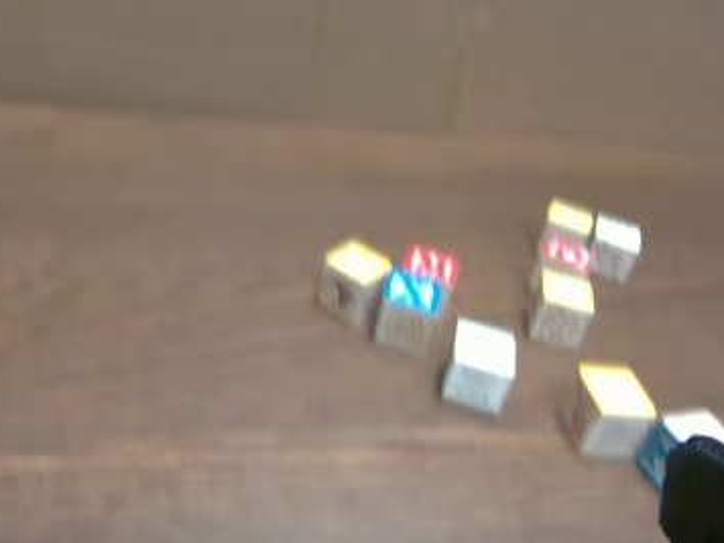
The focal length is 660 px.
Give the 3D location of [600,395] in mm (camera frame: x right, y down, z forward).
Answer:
(115, 60, 333)

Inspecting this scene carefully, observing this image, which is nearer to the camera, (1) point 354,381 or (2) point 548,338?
(1) point 354,381

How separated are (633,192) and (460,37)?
0.216 meters

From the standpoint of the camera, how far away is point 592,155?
68.5cm

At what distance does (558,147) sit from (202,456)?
0.524m

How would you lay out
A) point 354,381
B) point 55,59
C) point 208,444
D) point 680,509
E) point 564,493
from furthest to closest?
point 55,59 → point 354,381 → point 564,493 → point 208,444 → point 680,509

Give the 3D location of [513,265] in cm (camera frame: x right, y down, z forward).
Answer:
(10.7, -0.5, 48.1)

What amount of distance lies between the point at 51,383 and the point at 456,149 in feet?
1.443

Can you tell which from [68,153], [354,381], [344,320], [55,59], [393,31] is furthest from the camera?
[393,31]

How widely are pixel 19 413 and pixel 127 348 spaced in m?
0.062

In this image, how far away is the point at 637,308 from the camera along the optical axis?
1.521 feet

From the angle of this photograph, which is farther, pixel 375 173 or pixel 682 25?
pixel 682 25

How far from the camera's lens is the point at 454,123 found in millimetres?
673

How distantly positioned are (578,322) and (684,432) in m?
0.094

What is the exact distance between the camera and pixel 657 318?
1.506 feet

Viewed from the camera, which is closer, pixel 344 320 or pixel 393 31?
pixel 344 320

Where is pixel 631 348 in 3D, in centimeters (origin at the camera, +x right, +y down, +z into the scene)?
(16.6, 4.7, 42.5)

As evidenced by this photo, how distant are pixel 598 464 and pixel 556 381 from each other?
0.056m

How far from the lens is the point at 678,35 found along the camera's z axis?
67.8cm

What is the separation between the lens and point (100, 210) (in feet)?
1.433

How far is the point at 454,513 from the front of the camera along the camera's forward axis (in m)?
0.299

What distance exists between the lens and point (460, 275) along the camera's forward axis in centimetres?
45.6

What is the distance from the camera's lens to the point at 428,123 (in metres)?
0.665
